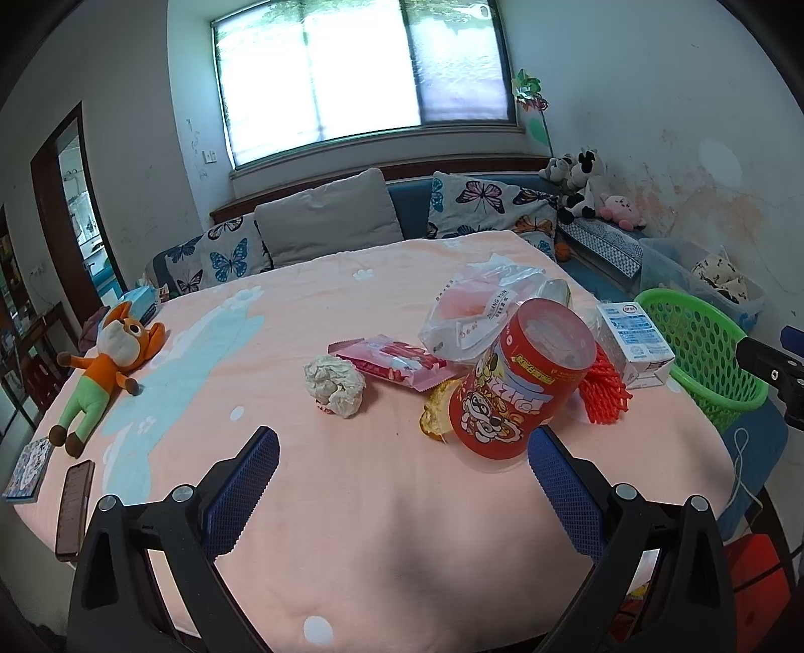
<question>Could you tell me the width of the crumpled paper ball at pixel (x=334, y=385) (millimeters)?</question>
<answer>The width of the crumpled paper ball at pixel (x=334, y=385) is 60 mm.</answer>
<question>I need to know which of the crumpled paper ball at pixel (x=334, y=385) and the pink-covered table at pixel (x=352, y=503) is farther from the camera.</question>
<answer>Comparing the pink-covered table at pixel (x=352, y=503) and the crumpled paper ball at pixel (x=334, y=385), the more distant object is the crumpled paper ball.</answer>
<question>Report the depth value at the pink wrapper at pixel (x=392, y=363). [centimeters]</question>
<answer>In this image, the depth of the pink wrapper at pixel (x=392, y=363) is roughly 28.6 cm.</answer>
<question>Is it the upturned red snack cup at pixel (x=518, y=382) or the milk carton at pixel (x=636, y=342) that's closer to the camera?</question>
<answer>Of the milk carton at pixel (x=636, y=342) and the upturned red snack cup at pixel (x=518, y=382), the one nearer the lens is the upturned red snack cup.</answer>
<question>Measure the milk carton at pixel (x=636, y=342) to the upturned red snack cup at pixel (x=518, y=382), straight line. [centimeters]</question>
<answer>The Euclidean distance from the milk carton at pixel (x=636, y=342) to the upturned red snack cup at pixel (x=518, y=382) measures 19.6 cm.</answer>
